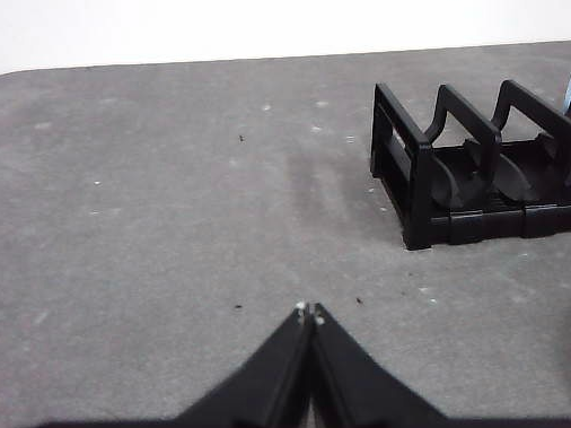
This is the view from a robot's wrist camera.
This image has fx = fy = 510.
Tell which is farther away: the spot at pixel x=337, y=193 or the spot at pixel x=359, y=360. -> spot at pixel x=337, y=193
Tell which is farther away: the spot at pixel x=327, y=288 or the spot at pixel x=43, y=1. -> spot at pixel x=43, y=1
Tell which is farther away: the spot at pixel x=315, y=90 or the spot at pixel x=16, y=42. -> spot at pixel x=16, y=42
